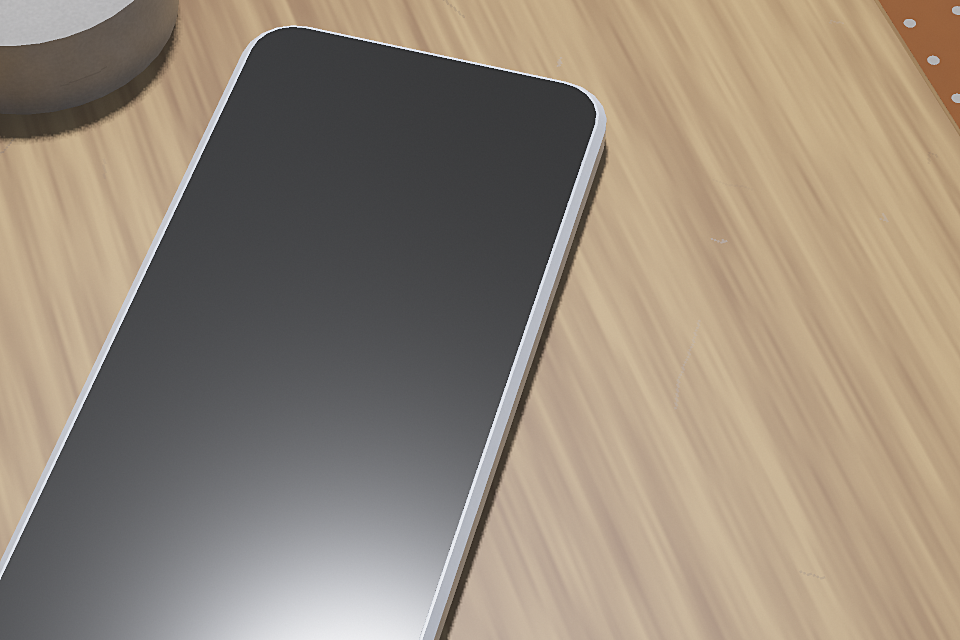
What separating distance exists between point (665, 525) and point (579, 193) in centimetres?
6.8

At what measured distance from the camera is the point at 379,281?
40.7cm

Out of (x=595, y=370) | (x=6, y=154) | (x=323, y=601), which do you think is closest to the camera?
(x=323, y=601)

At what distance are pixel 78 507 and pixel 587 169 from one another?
114 mm

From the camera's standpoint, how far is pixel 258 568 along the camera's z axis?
1.218ft

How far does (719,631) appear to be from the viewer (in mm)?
374

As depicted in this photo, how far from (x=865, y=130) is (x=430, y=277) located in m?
0.094

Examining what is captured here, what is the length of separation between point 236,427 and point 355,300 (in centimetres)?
3.3

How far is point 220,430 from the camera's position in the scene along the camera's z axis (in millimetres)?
387

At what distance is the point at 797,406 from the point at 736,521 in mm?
27

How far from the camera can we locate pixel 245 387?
0.393m

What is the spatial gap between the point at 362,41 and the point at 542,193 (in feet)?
0.168

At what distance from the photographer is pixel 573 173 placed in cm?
42.2

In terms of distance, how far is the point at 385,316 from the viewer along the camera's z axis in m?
0.402

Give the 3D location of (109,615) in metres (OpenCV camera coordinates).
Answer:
(-0.059, 0.047, 0.366)

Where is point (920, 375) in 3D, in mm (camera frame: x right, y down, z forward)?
(78, 10, 405)

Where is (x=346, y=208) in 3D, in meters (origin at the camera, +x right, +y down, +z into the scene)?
(-0.024, -0.020, 0.417)

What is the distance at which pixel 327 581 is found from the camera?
0.370 meters

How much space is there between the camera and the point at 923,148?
17.20 inches

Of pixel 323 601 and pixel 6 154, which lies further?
pixel 6 154

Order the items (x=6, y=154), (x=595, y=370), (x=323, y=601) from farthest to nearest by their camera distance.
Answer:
1. (x=6, y=154)
2. (x=595, y=370)
3. (x=323, y=601)

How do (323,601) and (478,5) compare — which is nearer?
(323,601)
